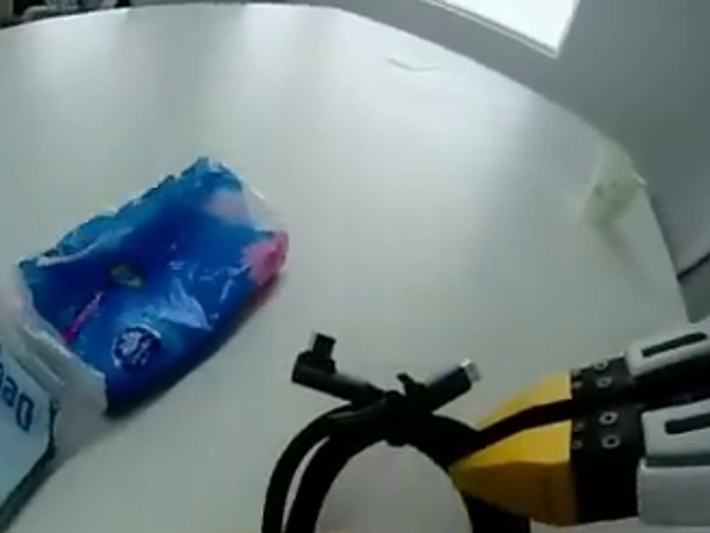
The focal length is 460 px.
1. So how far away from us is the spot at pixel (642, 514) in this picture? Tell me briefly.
8.8 cm, roughly.
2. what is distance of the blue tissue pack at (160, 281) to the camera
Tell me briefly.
The depth is 18.7 cm.
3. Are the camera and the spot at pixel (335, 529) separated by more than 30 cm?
no
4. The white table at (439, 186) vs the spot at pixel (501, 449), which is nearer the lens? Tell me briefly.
The spot at pixel (501, 449), it seems.
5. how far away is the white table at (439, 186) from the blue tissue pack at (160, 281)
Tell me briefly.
About 24.6 cm, straight-line.
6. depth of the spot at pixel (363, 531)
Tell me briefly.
The camera is 15.2 cm from the spot at pixel (363, 531).
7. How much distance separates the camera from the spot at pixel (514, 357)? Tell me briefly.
I'd say 24.3 cm.
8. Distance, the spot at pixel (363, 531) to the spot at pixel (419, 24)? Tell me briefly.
About 202.0 cm apart.
